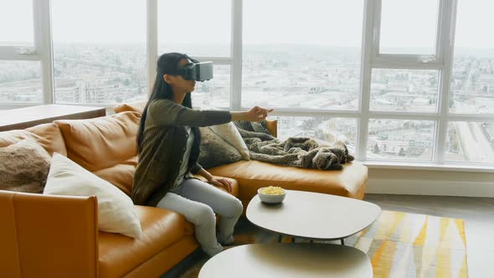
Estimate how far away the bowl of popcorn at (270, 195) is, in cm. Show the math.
Opposite edges: (257, 194), (286, 194)
Real size ≈ 14.9 cm
Apparent size = 286 − 257 = 29 px
Focal length ≈ 540 px
Distance from the camera = focal length × real size ÷ apparent size = 540 × 14.9 ÷ 29 = 277.4 cm
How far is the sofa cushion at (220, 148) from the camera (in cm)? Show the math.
Opposite edges: (198, 158), (242, 157)
Real size ≈ 29.9 cm
Apparent size = √((242 − 198)² + (158 − 157)²) = 44 px
Distance from the camera = focal length × real size ÷ apparent size = 540 × 29.9 ÷ 44 = 367.0 cm
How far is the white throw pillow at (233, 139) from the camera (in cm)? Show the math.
Opposite edges: (210, 126), (248, 160)
Real size ≈ 36.3 cm
Apparent size = √((248 − 210)² + (160 − 126)²) = 51 px
Distance from the camera = focal length × real size ÷ apparent size = 540 × 36.3 ÷ 51 = 384.4 cm
